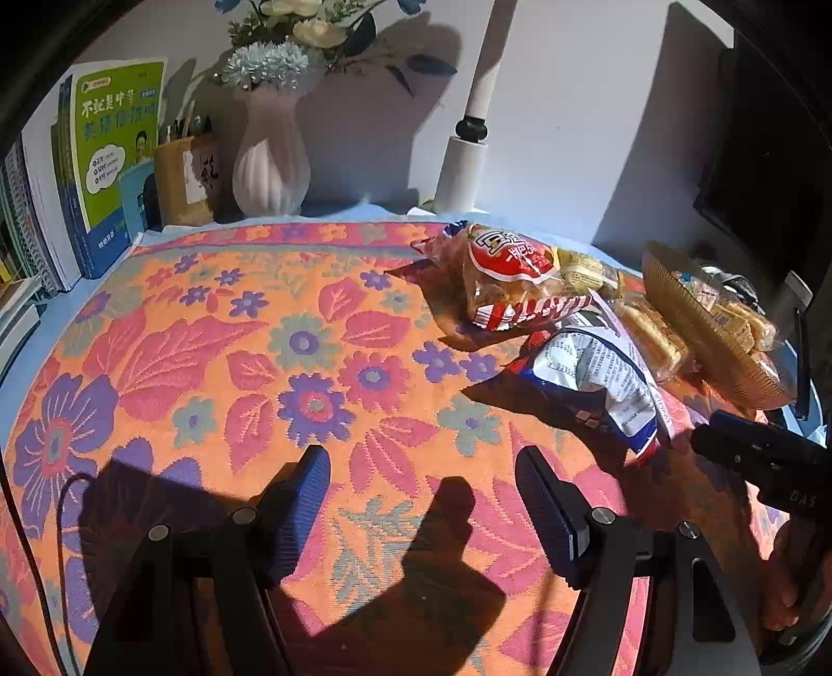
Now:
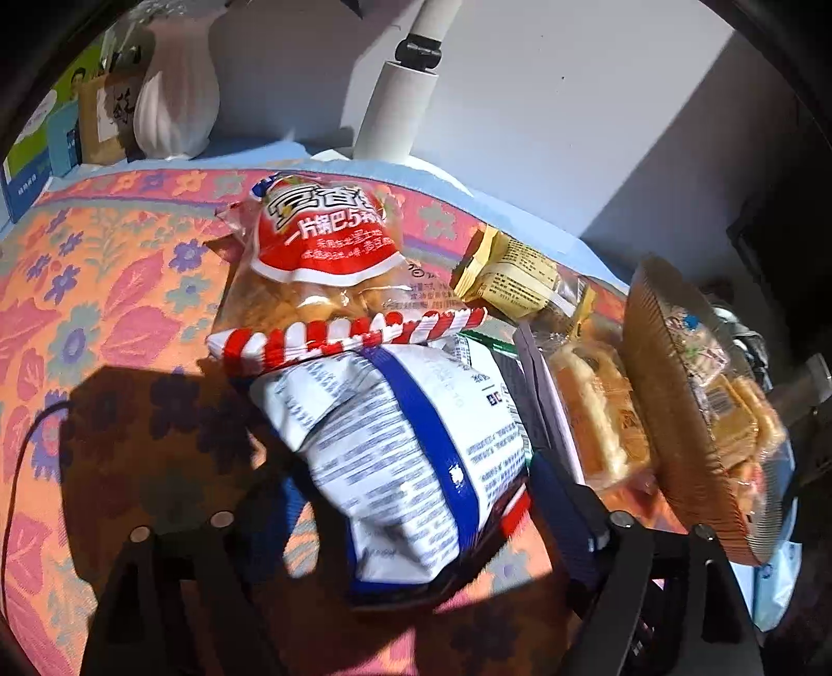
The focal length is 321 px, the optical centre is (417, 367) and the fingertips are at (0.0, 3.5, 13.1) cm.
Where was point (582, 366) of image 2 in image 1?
[632, 310]
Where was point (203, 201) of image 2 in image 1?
[358, 245]
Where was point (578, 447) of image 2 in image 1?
[648, 350]
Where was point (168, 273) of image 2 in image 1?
[369, 291]
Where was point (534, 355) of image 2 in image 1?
[608, 311]
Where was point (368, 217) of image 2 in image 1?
[534, 248]
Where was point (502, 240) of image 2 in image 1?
[564, 253]
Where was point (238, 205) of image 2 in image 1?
[424, 242]
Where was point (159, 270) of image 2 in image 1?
[359, 289]
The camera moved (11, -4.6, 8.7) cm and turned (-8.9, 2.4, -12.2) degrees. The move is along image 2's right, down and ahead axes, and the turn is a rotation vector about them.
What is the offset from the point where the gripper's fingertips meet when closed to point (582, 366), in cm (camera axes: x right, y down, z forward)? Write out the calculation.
In image 1: (632, 310)
Lens distortion: large, but it mostly cancels out here
With the camera's turn undone = (632, 310) rotated by (8.9, -2.4, 12.2) degrees = (631, 306)
Disparity in y = 306 - 366 = -60 px
Pixels from centre = 306 - 367 = -61 px
Depth = (focal length · move down - pixels from centre · move ahead) / disparity = (321 · (-4.6) - (-61) · 8.7) / (-60) = (-1476.6 - (-530.7)) / (-60) = -945.9 / (-60) = 15.8 cm
Right of the camera ≈ 8.9 cm
Down from the camera ≈ 0.0 cm
From the fingertips = (right, down, depth) - fingertips = (8.9, 0.0, 15.8) - (0.0, 3.5, 13.1) = (8.9, -3.5, 2.7) cm
Between the fingers? no
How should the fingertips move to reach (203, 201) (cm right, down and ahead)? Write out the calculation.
In image 1: (358, 245)
Lens distortion: too large to triangulate
Estimated depth ≈ 15.9 cm
Right of the camera ≈ -14.4 cm
Down from the camera ≈ -11.2 cm
From the fingertips = (right, down, depth) - fingertips = (-14.4, -11.2, 15.9) - (0.0, 3.5, 13.1) = (-14.4, -14.7, 2.8) cm
Between the fingers? no
